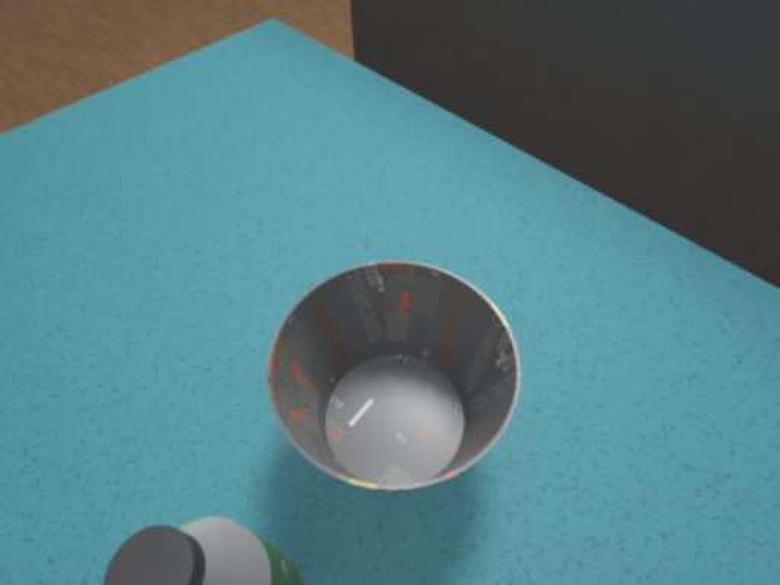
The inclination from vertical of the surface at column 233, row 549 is 22 deg.
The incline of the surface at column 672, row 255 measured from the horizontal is 0 deg.
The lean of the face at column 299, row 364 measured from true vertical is 12 deg.
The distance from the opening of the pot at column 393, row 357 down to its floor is 9.7 cm.
